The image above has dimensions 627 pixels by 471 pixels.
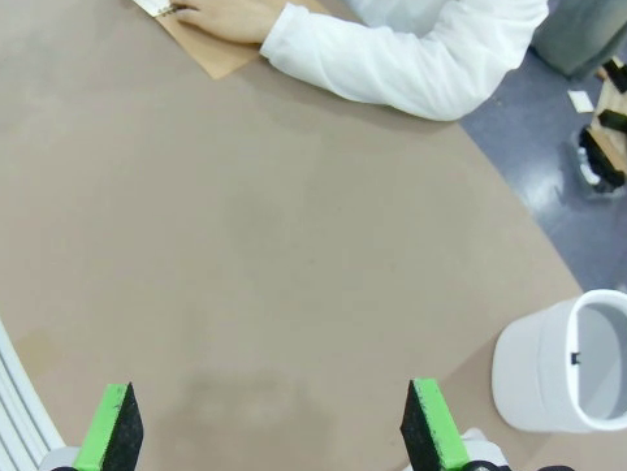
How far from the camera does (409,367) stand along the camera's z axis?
0.477 m

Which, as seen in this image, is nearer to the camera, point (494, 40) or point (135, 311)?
point (135, 311)

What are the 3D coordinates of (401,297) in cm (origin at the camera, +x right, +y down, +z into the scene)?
(9.5, 6.6, 50.2)

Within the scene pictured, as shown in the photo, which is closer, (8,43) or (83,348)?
(83,348)

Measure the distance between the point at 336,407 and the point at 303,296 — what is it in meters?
0.119

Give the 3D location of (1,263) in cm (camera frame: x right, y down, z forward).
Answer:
(-33.9, 2.7, 43.8)

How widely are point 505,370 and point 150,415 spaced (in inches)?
14.42

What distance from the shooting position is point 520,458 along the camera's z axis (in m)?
0.461

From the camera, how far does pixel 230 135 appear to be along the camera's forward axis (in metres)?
0.535

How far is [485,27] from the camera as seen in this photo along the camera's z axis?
1.674 ft

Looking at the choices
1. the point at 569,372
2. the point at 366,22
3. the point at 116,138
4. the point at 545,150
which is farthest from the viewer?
the point at 545,150

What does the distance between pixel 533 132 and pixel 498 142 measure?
0.219m

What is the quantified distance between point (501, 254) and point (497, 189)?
0.288 ft

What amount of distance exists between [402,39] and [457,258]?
0.268 metres

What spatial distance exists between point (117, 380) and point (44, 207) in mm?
211

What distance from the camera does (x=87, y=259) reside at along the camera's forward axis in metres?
0.457

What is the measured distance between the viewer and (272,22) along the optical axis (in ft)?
1.789

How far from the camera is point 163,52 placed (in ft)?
1.850

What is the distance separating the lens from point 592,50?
5.989 feet

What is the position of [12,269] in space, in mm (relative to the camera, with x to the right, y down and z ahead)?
(-324, 34, 437)

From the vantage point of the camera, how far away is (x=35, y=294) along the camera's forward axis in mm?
434

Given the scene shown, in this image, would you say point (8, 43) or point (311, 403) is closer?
point (311, 403)

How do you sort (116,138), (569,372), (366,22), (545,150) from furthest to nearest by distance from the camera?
(545,150)
(366,22)
(116,138)
(569,372)
